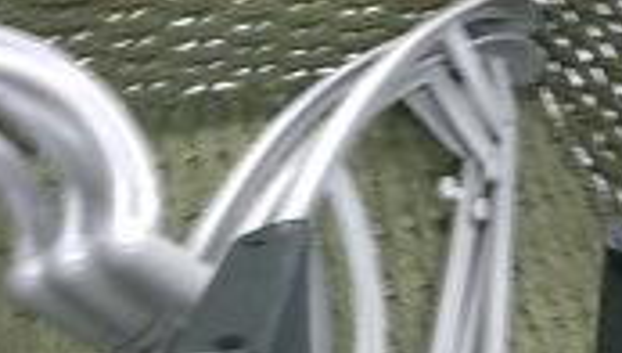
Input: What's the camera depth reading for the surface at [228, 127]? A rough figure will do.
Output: About 329 millimetres.
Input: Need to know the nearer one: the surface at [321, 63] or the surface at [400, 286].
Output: The surface at [400, 286].
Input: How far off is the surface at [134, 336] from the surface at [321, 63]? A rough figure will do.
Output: About 189 millimetres.
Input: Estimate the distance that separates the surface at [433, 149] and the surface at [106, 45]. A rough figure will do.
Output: About 135 millimetres.
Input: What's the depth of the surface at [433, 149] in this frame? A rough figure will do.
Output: About 327 millimetres.
